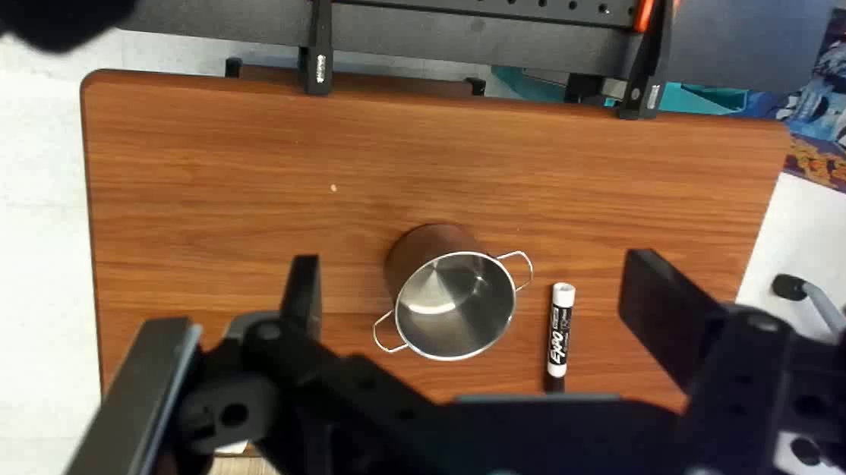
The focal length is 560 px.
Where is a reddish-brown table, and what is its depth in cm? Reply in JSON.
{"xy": [210, 184], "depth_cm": 44.3}
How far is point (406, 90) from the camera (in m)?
0.465
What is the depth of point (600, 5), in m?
0.441
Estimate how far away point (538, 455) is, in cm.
8.0
